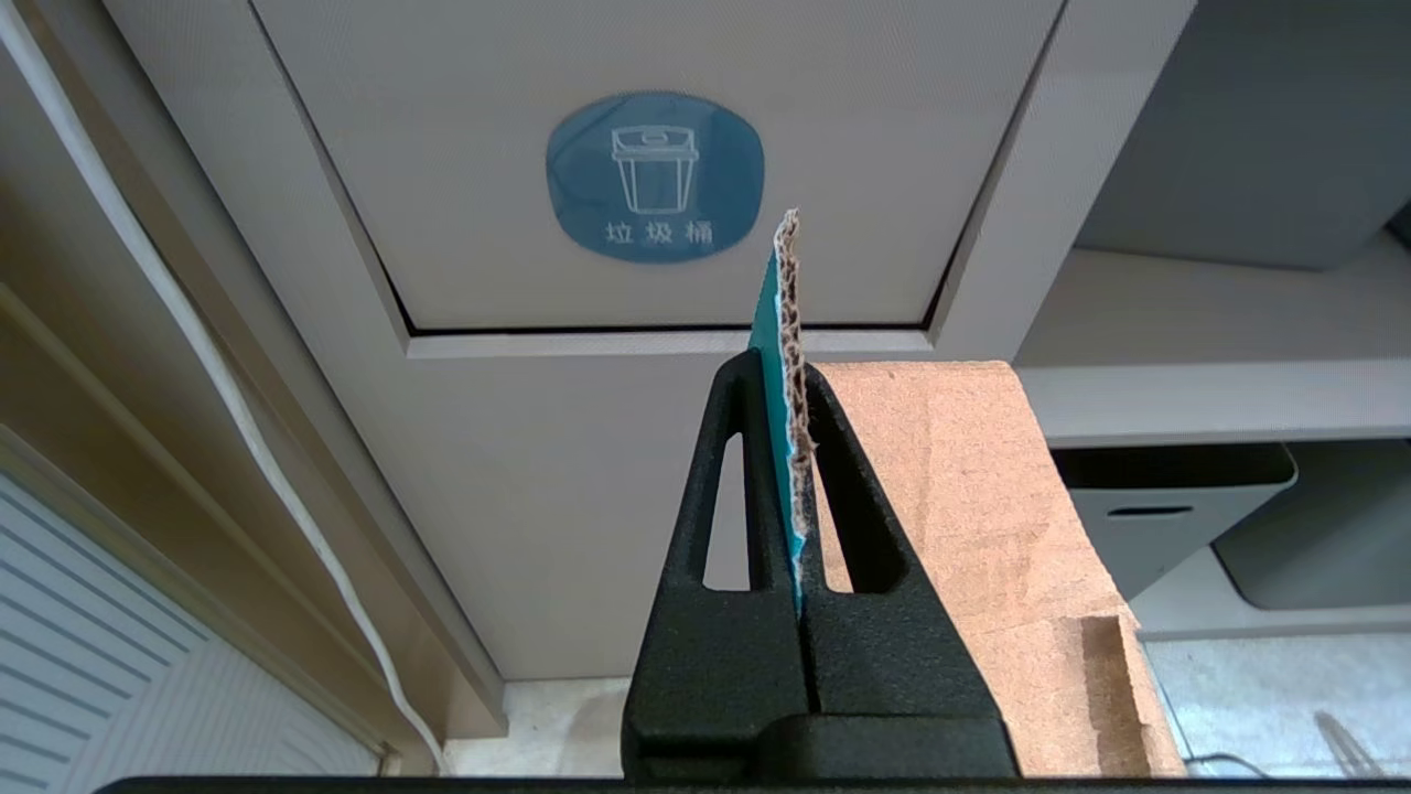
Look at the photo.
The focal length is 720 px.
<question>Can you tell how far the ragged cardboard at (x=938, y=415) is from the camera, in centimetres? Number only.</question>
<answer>15.8</answer>
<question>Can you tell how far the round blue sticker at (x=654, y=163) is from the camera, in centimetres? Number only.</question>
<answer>32.2</answer>
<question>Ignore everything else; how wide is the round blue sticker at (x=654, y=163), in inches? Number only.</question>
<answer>3.9</answer>
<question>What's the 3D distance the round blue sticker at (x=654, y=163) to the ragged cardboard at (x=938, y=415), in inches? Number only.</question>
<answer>8.3</answer>
